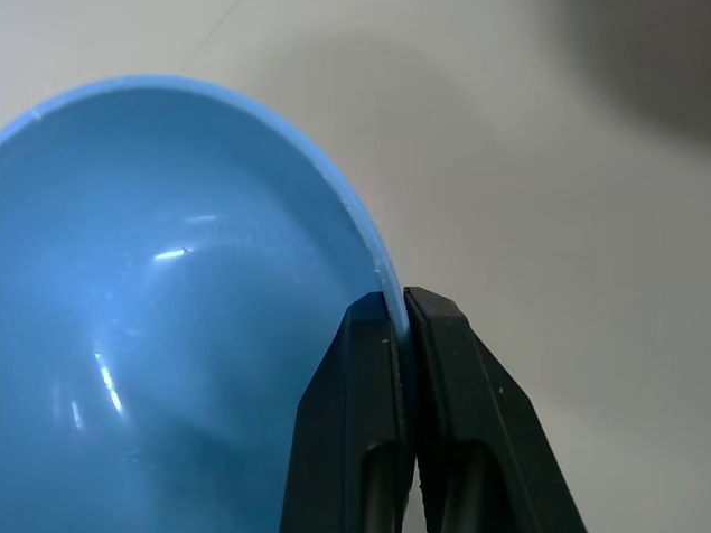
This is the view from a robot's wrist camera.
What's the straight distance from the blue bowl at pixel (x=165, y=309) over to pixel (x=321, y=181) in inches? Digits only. 2.8
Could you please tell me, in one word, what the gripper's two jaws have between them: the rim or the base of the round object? Rim
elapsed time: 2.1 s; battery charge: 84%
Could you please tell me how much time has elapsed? The elapsed time is 2.1 s.
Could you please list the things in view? A blue bowl and the black jaws of a gripper are in view over a pale surface.
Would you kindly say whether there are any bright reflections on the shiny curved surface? Yes, there are.
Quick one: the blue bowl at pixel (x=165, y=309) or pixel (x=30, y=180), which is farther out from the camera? blue bowl at pixel (x=165, y=309)
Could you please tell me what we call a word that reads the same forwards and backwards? A palindrome
